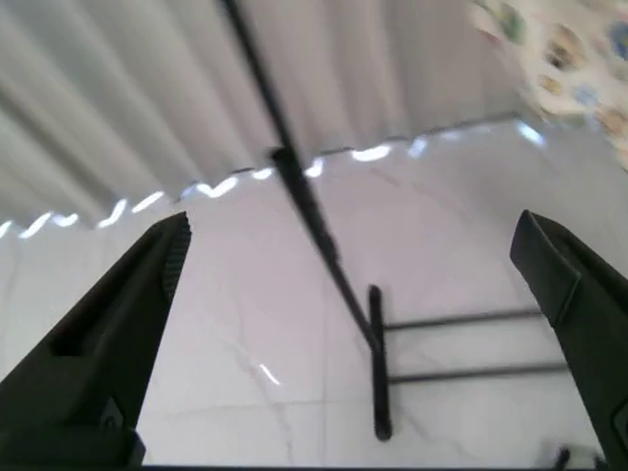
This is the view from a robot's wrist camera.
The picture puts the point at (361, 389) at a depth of 40.3 inches.
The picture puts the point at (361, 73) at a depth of 46.1 inches.
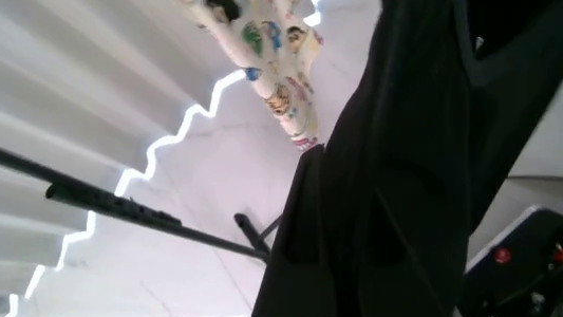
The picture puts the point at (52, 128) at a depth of 40.1 inches.
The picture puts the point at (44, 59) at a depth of 35.3 inches.
